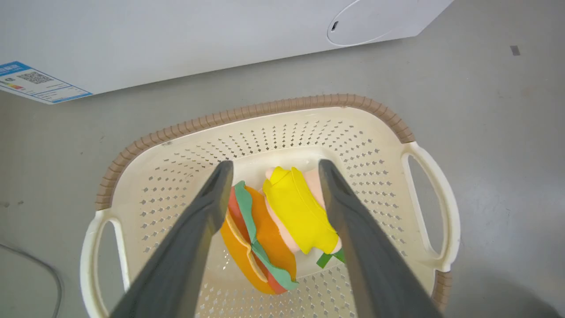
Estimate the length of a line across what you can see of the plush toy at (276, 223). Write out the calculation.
Physical size ≈ 12.6 cm
Endpoints: (263, 183), (296, 285)
Apparent size = √((296 - 263)² + (285 - 183)²) = 107 px
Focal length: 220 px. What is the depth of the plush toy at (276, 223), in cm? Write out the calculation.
Distance from the camera = focal length × physical size / apparent size = 220 × 12.6 / 107 = 25.9 cm
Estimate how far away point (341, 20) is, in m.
0.274
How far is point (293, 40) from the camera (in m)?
0.300
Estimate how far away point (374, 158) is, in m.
0.258
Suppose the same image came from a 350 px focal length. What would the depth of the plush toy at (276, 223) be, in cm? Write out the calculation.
Distance from the camera = focal length × physical size / apparent size = 350 × 12.6 / 107 = 41.2 cm
